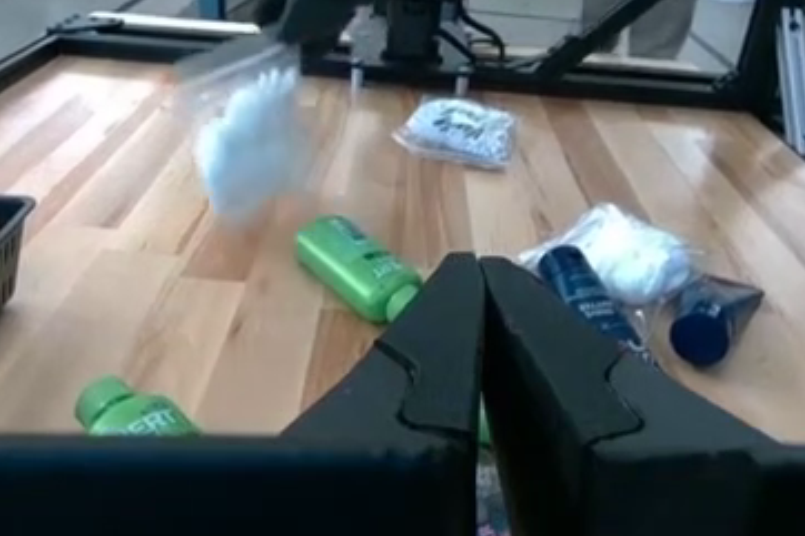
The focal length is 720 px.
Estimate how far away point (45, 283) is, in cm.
39.4
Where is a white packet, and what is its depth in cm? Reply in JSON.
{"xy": [456, 132], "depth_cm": 59.8}
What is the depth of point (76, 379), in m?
0.33
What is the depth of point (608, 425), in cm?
6.0
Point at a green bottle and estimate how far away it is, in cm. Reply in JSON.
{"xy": [116, 412], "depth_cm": 28.3}
